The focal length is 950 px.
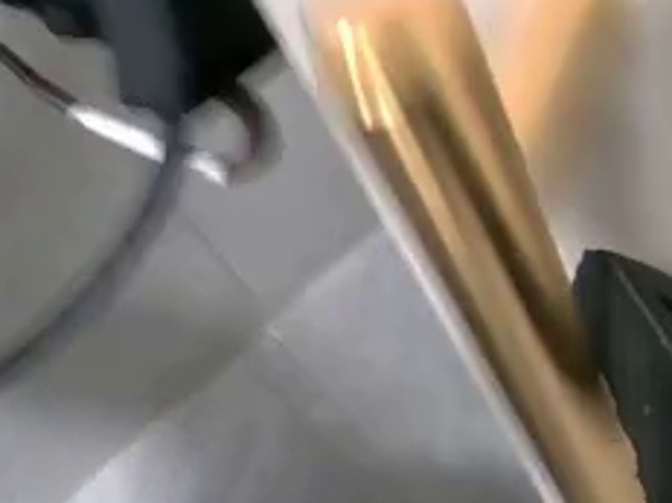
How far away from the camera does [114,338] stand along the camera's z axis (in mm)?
854

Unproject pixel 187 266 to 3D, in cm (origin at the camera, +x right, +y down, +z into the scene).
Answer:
(-13.6, 1.2, 84.6)

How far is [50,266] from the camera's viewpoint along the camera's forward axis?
2.556ft

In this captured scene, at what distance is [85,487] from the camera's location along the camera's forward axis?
93.0 cm

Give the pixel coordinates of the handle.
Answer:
(464, 193)

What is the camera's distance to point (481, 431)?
0.781 metres

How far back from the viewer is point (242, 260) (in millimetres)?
876

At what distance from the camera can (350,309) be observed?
0.902m

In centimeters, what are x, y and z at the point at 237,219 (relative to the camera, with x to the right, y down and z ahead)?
(-9.1, -2.9, 84.7)

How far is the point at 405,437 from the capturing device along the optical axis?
79.7 cm

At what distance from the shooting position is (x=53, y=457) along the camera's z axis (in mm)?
900
